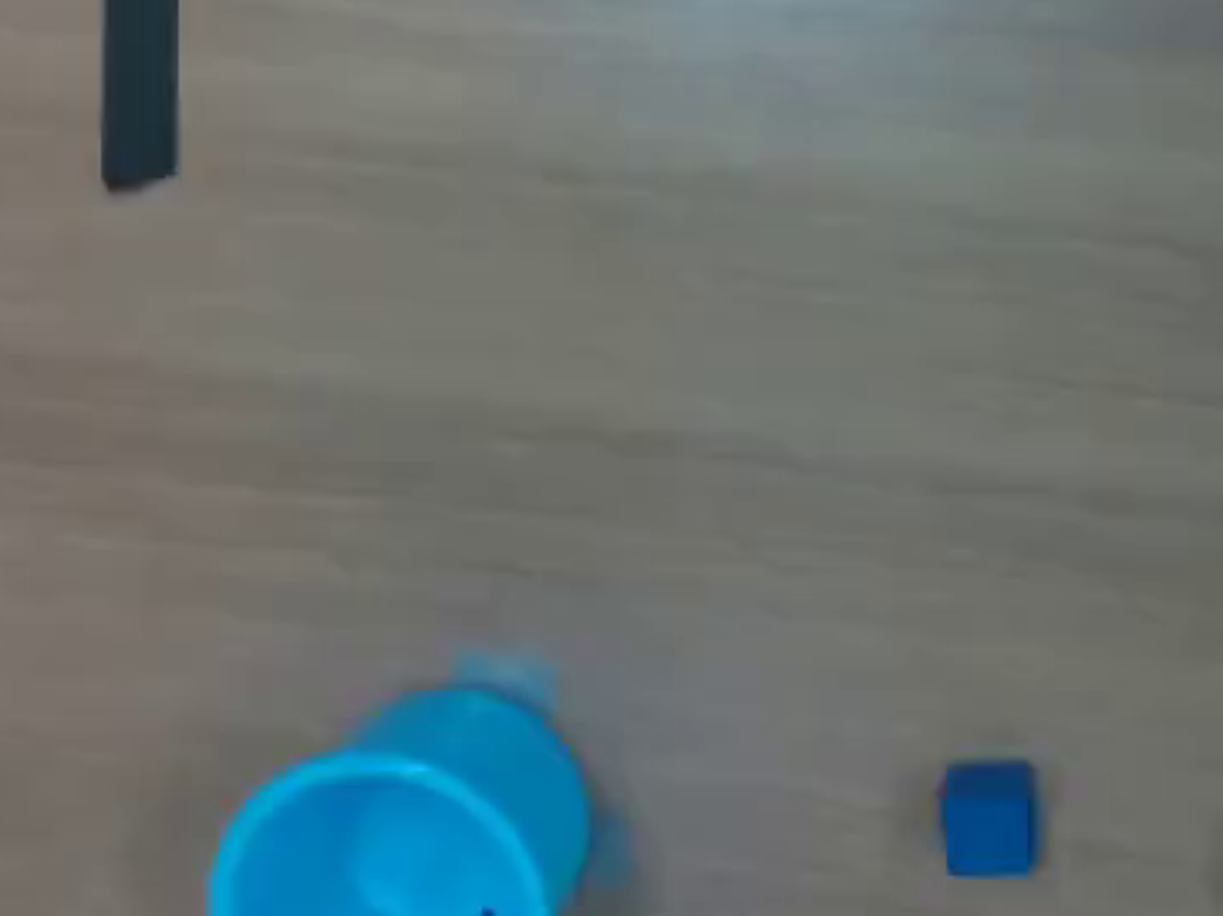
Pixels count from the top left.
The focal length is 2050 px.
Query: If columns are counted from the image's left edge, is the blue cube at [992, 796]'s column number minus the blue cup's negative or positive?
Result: Positive
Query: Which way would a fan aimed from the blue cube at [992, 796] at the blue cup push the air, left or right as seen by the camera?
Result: Left
